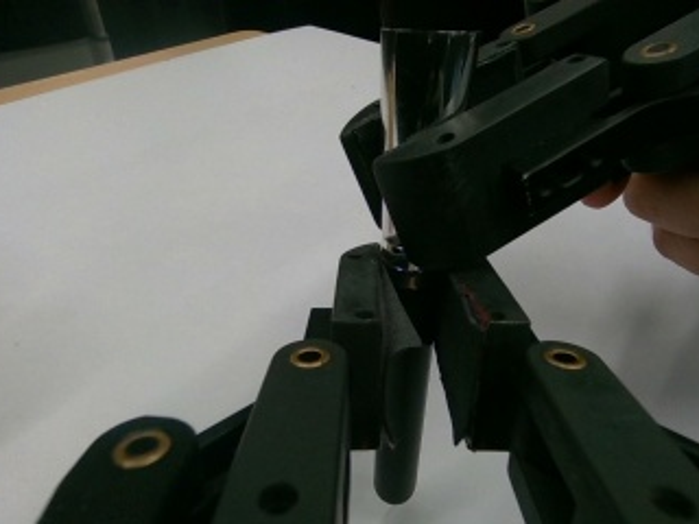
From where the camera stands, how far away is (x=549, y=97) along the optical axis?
0.242ft

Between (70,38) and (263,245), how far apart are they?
167.2 cm

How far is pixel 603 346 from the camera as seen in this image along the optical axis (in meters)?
0.192

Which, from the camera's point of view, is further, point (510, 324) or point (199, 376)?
point (199, 376)

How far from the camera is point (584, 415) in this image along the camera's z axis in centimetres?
5.8

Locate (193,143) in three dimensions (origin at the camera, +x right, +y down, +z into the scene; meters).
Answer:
(-0.104, -0.080, 0.320)

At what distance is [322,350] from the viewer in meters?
0.073

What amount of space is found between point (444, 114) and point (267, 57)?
0.443 m

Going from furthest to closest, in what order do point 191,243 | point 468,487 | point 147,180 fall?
1. point 147,180
2. point 191,243
3. point 468,487

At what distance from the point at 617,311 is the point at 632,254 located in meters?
0.050

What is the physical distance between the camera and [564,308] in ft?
0.684

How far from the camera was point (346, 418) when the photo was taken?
2.38 inches

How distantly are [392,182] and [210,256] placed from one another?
0.176 metres

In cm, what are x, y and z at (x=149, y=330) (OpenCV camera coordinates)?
(-7.9, 2.7, 19.0)

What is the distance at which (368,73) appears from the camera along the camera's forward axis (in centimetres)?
44.2

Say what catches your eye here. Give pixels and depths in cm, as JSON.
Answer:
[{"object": "black handle", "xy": [400, 435], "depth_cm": 9.5}]

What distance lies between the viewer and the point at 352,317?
7.8 centimetres

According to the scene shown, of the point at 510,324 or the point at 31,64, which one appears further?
the point at 31,64
